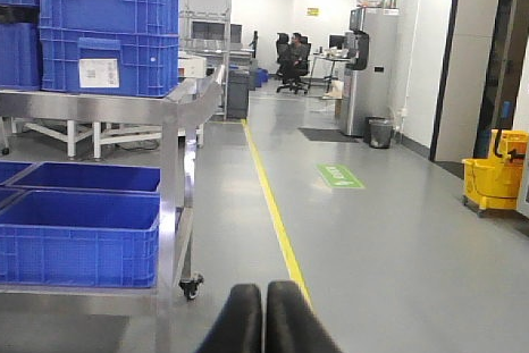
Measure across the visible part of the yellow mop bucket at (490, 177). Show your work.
Physical size ≈ 52.3 cm
Endpoints: (486, 211), (498, 130)
Size in pixels = √((498 − 486)² + (211 − 130)²) = 82 px
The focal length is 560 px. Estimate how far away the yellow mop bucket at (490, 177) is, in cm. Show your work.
Depth = focal length × physical size / size in pixels = 560 × 52.3 / 82 = 357.2 cm
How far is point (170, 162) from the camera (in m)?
1.294
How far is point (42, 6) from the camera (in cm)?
137.3
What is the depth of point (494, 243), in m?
3.152
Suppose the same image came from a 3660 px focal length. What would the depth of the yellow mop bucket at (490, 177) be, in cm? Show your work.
Depth = focal length × physical size / size in pixels = 3660 × 52.3 / 82 = 2334.4 cm
